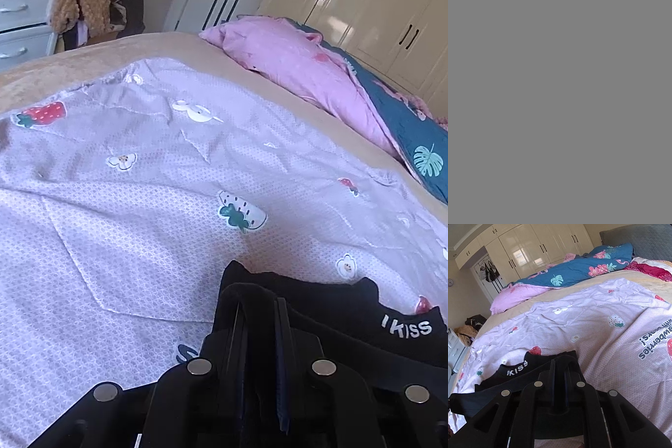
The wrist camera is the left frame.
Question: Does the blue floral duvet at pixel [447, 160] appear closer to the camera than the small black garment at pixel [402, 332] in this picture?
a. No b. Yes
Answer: a. No

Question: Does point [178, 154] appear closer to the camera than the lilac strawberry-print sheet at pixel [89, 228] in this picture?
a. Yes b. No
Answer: b. No

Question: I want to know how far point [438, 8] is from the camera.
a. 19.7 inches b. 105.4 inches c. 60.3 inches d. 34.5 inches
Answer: c. 60.3 inches

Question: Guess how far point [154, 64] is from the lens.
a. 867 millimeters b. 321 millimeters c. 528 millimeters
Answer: c. 528 millimeters

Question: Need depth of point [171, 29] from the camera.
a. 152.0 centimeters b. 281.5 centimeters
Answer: b. 281.5 centimeters

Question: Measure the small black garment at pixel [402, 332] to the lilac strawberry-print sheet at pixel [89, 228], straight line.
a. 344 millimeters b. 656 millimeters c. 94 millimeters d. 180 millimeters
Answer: a. 344 millimeters

